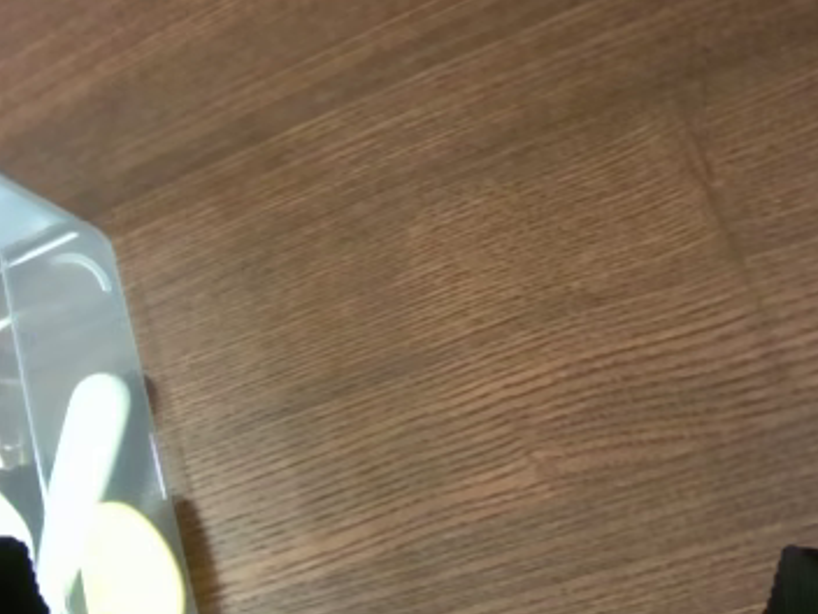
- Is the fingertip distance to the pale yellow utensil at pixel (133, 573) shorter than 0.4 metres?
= yes
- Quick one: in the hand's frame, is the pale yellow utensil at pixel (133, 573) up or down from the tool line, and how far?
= down 0.104 metres
